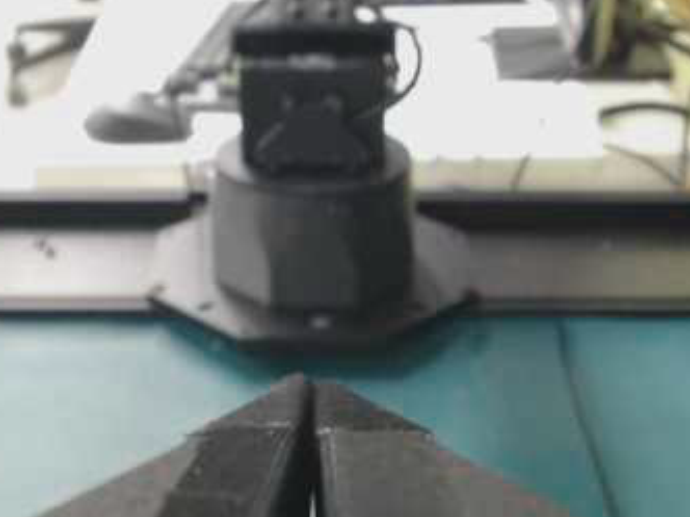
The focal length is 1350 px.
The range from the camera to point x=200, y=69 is 49.3 inches.
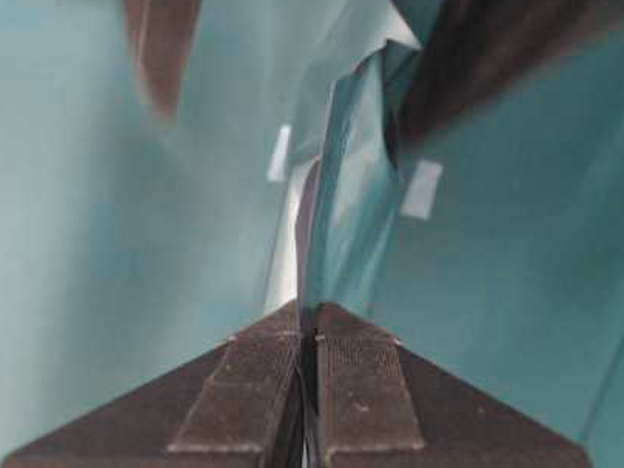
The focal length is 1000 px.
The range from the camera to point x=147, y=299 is 12.6 inches.
